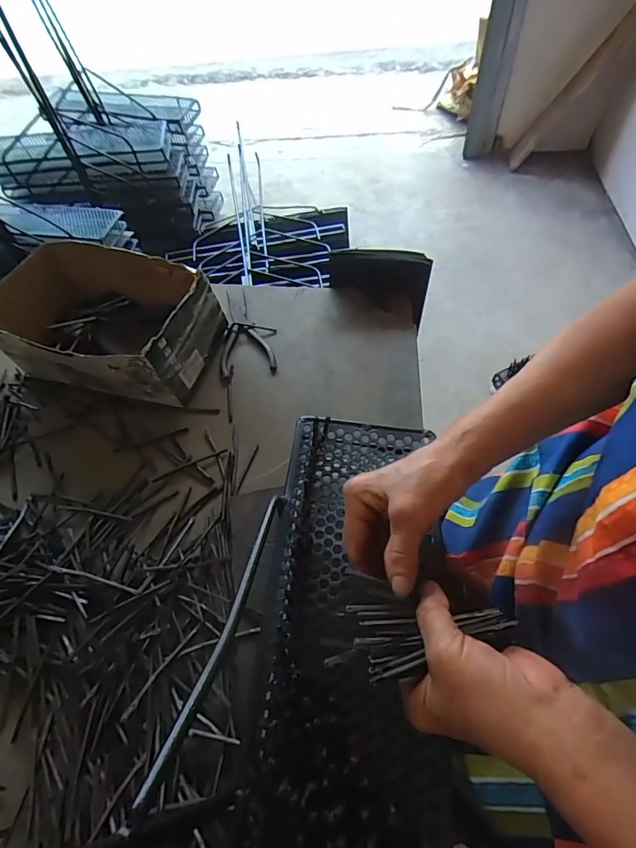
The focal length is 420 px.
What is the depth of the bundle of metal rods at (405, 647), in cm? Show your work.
Opposite edges: (340, 647), (513, 639)
Real size ≈ 11.7 cm
Size in pixels = √((513 − 340)² + (647 − 639)²) = 173 px
Depth = focal length × real size / size in pixels = 420 × 11.7 / 173 = 28.4 cm
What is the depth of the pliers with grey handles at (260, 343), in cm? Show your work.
Opposite edges: (231, 322), (231, 376)
Real size ≈ 8.0 cm
Size in pixels = 376 − 322 = 54 px
Depth = focal length × real size / size in pixels = 420 × 8.0 / 54 = 62.2 cm
